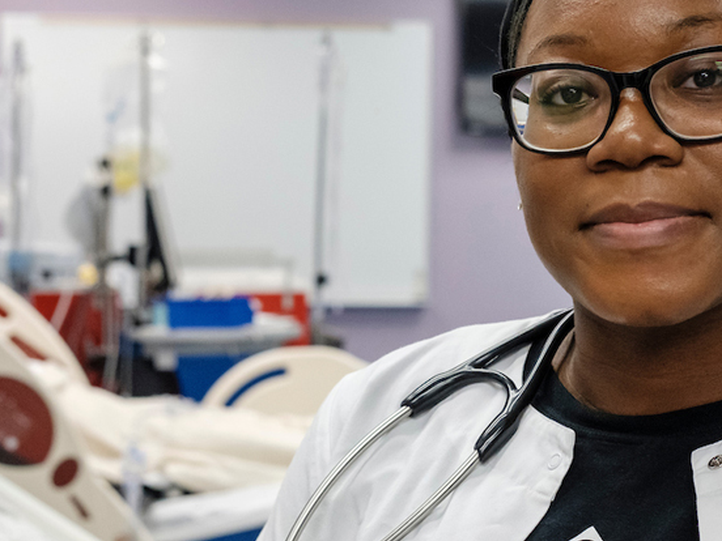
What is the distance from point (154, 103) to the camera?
5165mm

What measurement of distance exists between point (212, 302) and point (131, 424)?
107cm

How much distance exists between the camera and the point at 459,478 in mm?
865

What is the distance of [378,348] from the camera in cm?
611

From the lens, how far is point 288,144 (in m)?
5.92

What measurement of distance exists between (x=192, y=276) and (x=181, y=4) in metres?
1.65

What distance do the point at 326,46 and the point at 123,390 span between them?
1836 mm

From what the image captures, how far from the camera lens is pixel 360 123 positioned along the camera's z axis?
5.97 metres

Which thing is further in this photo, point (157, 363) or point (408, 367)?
point (157, 363)

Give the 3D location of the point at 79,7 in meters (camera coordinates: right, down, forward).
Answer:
(-1.49, -1.39, 5.85)

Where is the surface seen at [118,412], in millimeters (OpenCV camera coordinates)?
(-728, 427, 3316)

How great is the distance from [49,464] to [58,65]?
11.9 feet

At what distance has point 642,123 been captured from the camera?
28.8 inches

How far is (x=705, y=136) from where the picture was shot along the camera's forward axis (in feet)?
2.37

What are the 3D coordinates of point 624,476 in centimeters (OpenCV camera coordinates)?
(19, 15, 80)

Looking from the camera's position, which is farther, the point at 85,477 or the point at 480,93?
the point at 480,93

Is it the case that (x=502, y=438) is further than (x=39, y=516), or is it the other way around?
(x=39, y=516)

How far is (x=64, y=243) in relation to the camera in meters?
5.65

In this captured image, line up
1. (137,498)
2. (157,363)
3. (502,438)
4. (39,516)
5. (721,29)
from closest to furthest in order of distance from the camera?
(721,29) < (502,438) < (39,516) < (137,498) < (157,363)

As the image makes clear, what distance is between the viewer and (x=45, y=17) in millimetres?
5809

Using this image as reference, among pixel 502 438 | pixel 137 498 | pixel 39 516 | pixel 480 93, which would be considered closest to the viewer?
pixel 502 438

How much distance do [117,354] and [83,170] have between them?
176cm

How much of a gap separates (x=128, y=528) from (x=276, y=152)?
3.49m
